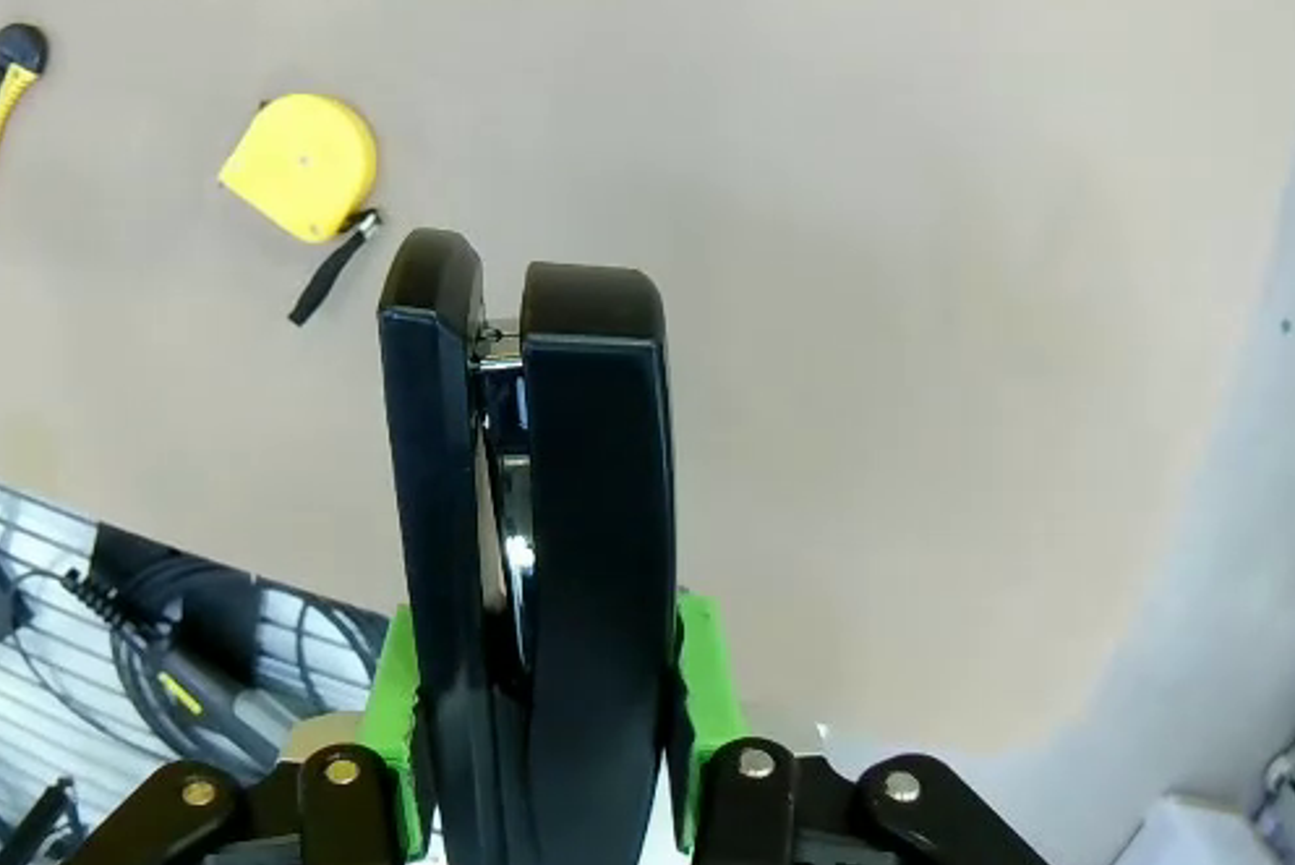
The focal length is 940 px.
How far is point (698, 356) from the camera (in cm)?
41.2
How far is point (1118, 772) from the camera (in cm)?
141.2
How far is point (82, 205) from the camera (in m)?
0.428
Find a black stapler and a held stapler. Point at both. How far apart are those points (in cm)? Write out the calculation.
Black stapler: at (531, 500), depth ≈ 11.2 cm
Held stapler: at (596, 555), depth ≈ 11.3 cm
Difference in the image plane ≈ 1.1 cm
Depth difference = 11.3 - 11.2 = 0.1 cm
Straight-line distance = sqrt(difference in the image plane^2 + depth difference^2) = sqrt(1.1^2 + 0.1^2) = 1.1 cm
